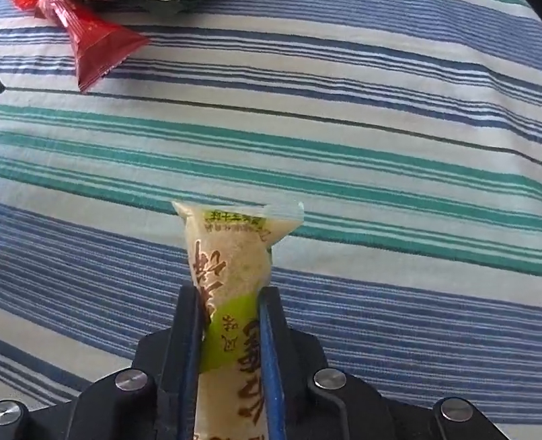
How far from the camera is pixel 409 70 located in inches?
7.80

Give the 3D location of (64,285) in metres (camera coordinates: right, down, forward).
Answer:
(-0.086, 0.029, 0.158)

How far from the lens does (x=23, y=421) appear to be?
2.39 inches

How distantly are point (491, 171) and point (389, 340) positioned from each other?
0.302ft

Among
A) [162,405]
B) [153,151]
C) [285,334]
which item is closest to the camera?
[162,405]

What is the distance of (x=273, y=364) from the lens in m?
0.085

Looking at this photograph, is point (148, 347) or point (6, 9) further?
point (6, 9)

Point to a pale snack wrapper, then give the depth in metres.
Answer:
[235,260], 0.118 metres

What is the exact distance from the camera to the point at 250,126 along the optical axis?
18.6cm

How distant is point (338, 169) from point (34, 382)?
0.517ft

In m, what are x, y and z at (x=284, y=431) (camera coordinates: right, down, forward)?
(0.003, 0.039, 0.070)

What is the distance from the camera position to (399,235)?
16.4cm

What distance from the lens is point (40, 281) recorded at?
0.159 metres

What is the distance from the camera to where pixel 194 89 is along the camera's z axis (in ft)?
0.644

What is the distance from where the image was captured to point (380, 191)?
0.172 m

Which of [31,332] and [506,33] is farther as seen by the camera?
[506,33]

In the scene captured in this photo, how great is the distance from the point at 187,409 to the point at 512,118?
20.1 centimetres

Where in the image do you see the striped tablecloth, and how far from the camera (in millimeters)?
[363,99], 191 millimeters
